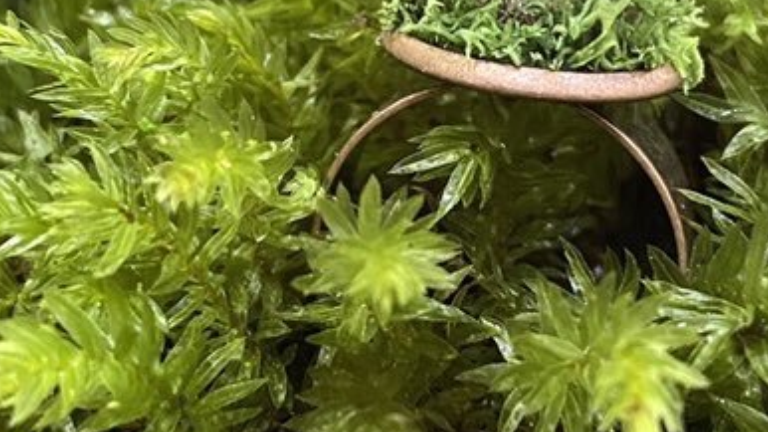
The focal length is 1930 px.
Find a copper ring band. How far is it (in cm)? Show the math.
Position in the image: (548, 96)
Opposite edges: (373, 114), (671, 184)
Span in the image = √((671 - 373)² + (184 - 114)²) = 306 px
Real span ≈ 1.9 cm
Distance from the camera = focal length · real span / span in the image = 1930 · 1.9 / 306 = 12.0 cm
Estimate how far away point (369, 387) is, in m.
0.115
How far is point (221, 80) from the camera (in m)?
0.126
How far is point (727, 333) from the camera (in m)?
0.116
